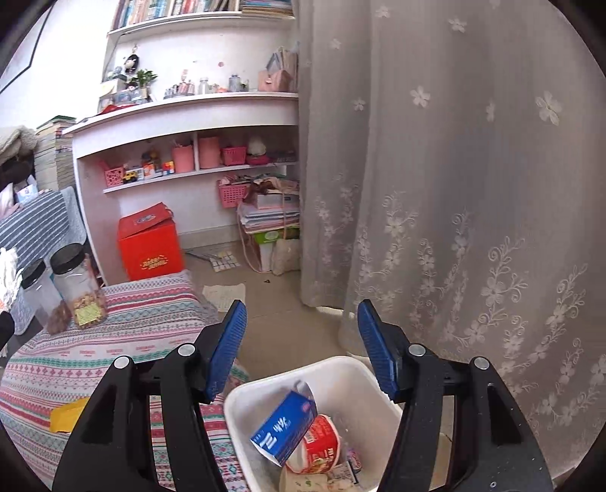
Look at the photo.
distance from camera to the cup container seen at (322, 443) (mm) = 301
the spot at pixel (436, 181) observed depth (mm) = 357
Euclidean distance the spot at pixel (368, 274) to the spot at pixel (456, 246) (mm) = 198
